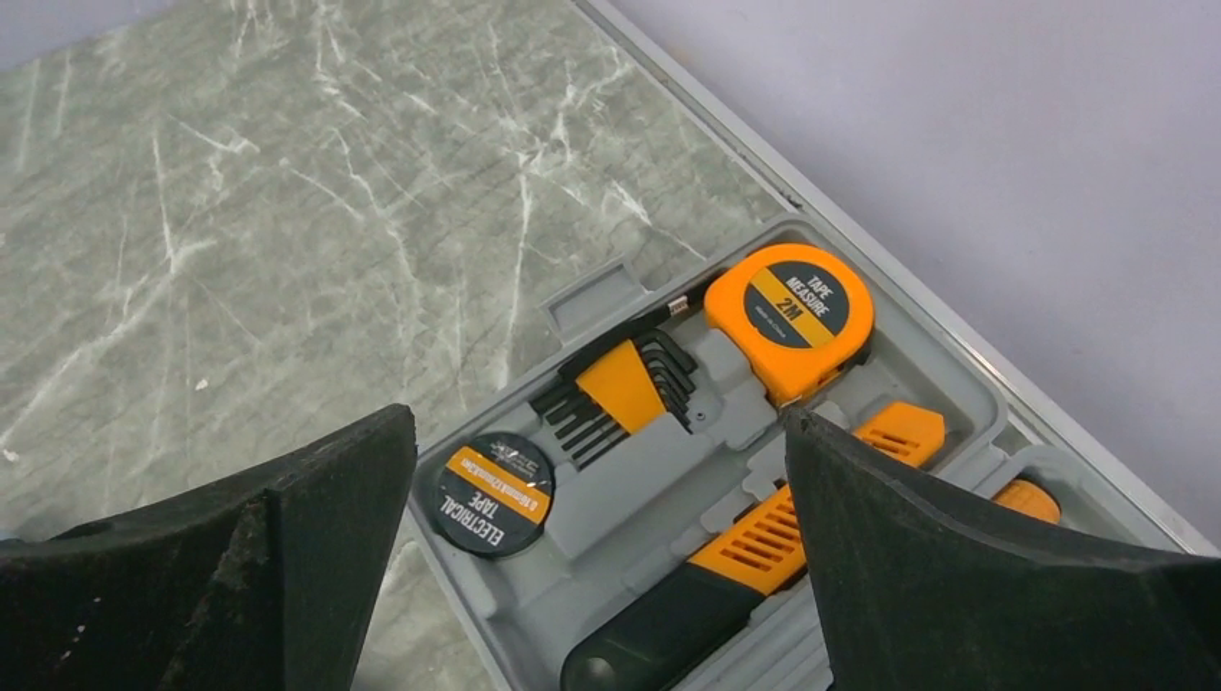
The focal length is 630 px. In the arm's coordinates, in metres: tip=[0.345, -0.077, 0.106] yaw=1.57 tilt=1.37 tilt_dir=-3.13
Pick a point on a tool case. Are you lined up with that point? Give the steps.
Tool case: pixel (647, 500)
Where the gripper would land if lowered vertically: (620, 506)
Gap right in the picture ≈ 0.009 m
Gap up in the picture ≈ 0.002 m
Picture right, in the arm's axes = (cos(yaw), sin(yaw)) = (cos(1.57), sin(1.57)) = (0.001, 1.000)
Picture up, in the arm's axes = (-sin(yaw), cos(yaw)) = (-1.000, 0.001)
Move = gap right * picture right + gap up * picture up = 0.009 * (0.001, 1.000) + 0.002 * (-1.000, 0.001) = (-0.002, 0.009) m
Target = tip + move = (0.345, -0.077) + (-0.002, 0.009) = (0.343, -0.068) m
Distance to move = sqrt((-0.002)^2 + 0.009^2) = 0.009 m
Lined up (within 0.02 m)? 0.009 < 0.02, so yes
